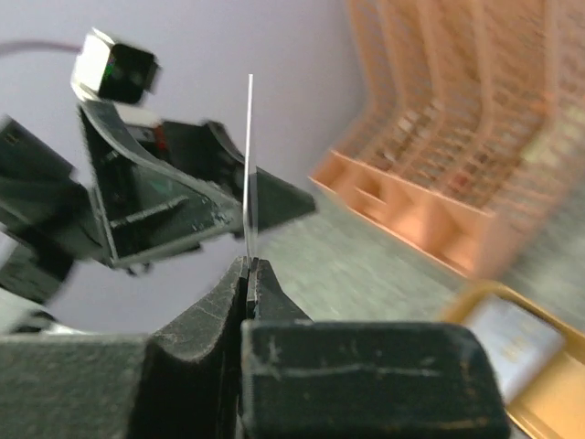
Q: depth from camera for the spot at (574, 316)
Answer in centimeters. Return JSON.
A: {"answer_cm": 42.0}
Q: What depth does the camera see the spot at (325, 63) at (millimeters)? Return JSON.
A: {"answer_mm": 740}
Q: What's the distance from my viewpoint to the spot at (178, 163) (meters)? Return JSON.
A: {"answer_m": 0.281}
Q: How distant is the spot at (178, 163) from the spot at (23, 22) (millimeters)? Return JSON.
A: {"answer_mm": 457}
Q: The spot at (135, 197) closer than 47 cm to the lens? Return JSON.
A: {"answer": true}
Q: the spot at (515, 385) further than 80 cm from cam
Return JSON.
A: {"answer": false}
